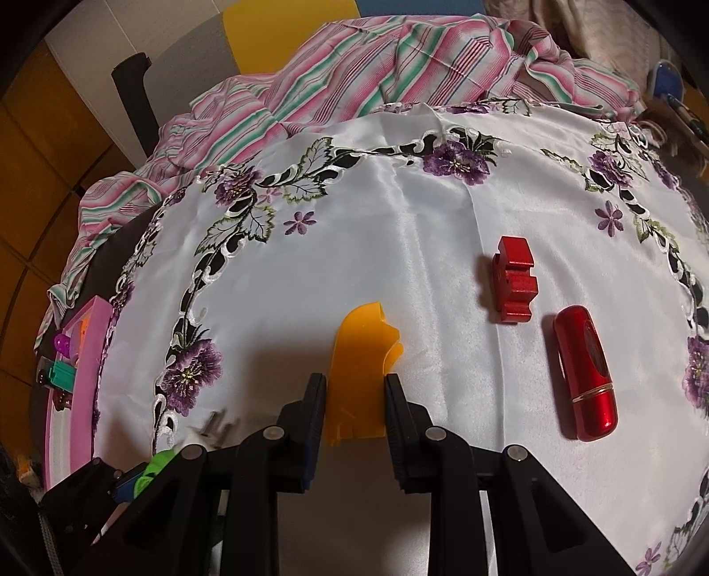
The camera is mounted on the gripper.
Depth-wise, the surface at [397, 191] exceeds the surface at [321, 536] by 97 millimeters.
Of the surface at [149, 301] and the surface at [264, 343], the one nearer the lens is the surface at [264, 343].
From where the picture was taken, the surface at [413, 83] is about 321 millimeters away.
